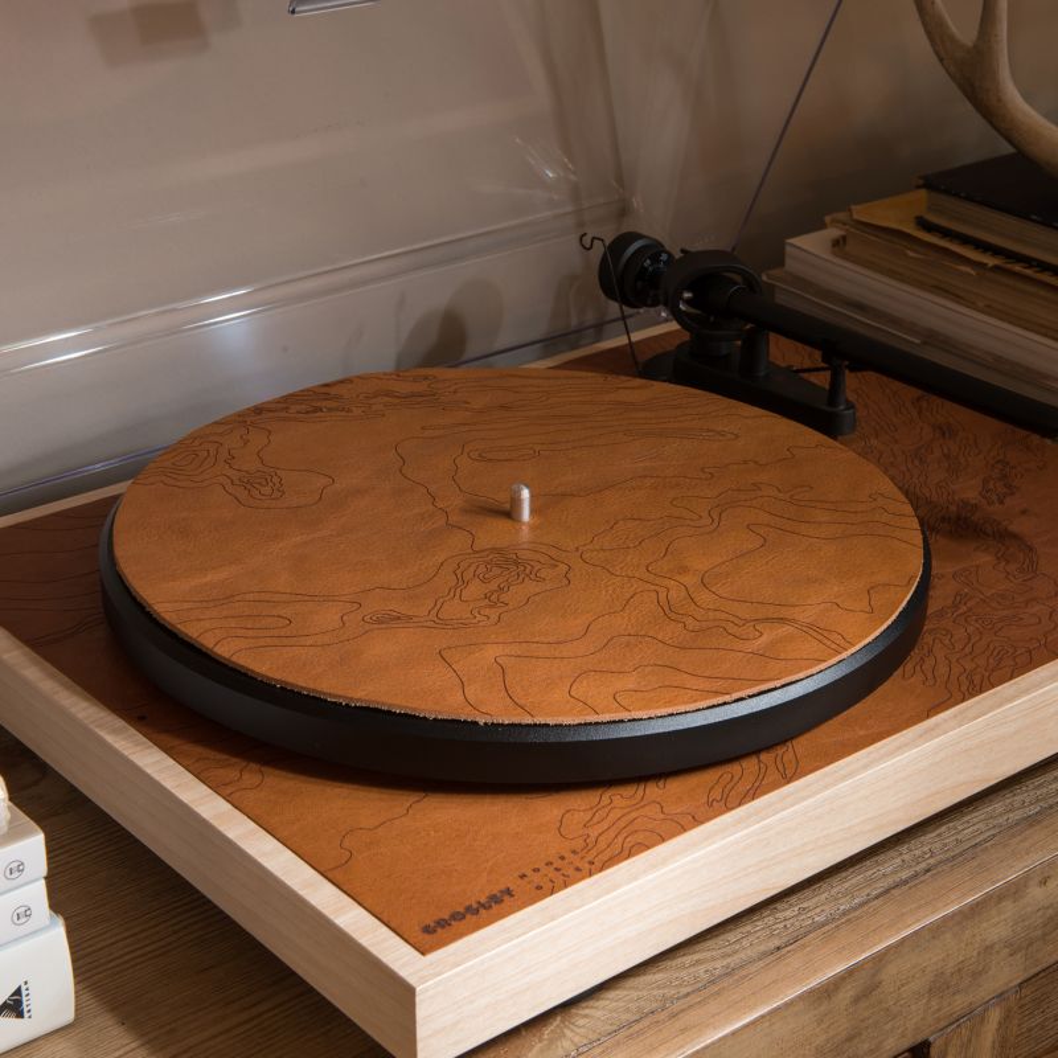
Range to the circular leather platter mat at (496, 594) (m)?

0.822 metres.

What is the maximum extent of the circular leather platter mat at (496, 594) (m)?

0.292 metres.

